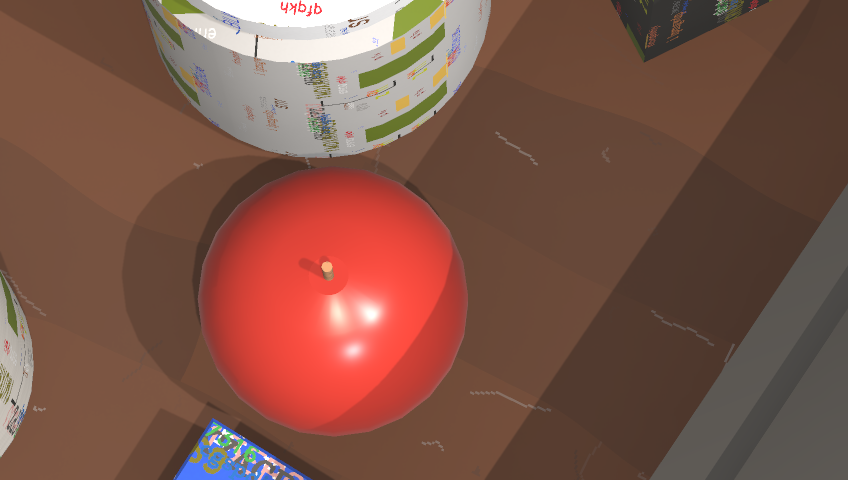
depth to the spot at pixel 831,188 - 97.1 centimeters
the spot at pixel 258,119 camera depth - 93.8 centimeters
the spot at pixel 368,109 z-depth - 92.9 centimeters
the spot at pixel 284,47 depth estimate - 87.5 centimeters
